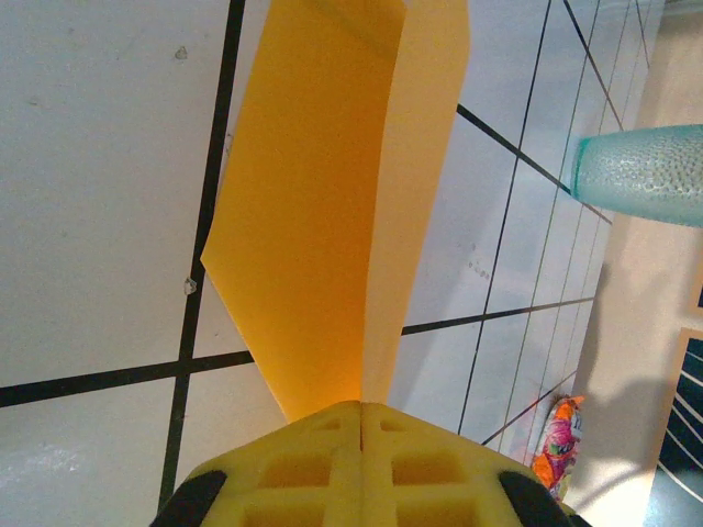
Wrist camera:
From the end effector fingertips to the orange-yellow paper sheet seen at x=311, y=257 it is fifty-four millimetres.
